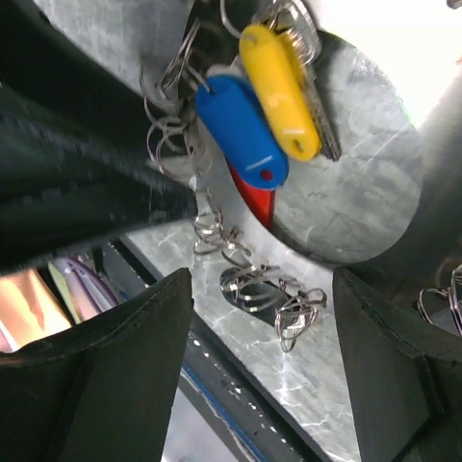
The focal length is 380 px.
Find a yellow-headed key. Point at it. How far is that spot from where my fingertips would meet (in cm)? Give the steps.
Where the fingertips would meet: at (261, 276), depth ≈ 14.9 cm
Yellow-headed key: at (282, 91), depth ≈ 12.3 cm
Forward = object depth - fingertip depth = 12.3 - 14.9 = -2.6 cm
Right of the fingertips ≈ 0.8 cm
Down from the fingertips ≈ -6.3 cm
Straight-line distance = sqrt(forward^2 + right^2 + down^2) = sqrt((-2.6)^2 + 0.8^2 + (-6.3)^2) = 6.9 cm
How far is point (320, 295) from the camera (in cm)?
17.3
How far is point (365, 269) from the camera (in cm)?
14.7
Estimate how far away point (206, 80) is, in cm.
14.5
